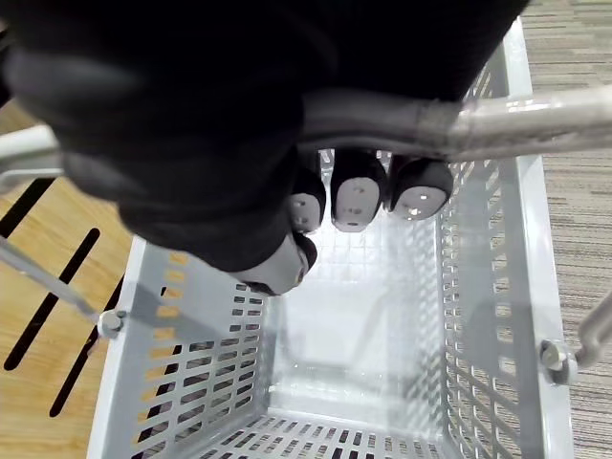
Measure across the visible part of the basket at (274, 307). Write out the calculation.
True span ≈ 27.2 cm
Opposite edges: (119, 307), (558, 307)
Apparent span = 558 − 119 = 439 px
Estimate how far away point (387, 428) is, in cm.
31.4
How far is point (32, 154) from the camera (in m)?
0.080
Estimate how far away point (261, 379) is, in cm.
35.5
